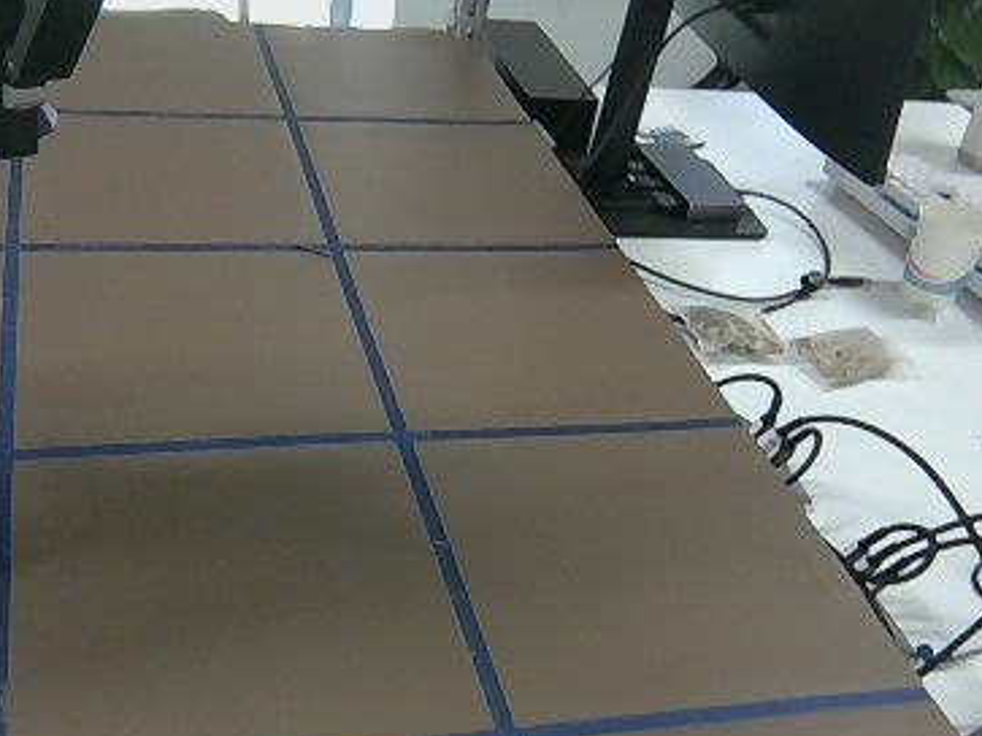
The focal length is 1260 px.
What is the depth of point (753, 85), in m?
1.154
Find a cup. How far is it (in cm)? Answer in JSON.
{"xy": [953, 228], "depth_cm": 116.3}
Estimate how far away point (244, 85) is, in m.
1.201
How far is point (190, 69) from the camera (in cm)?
121.4
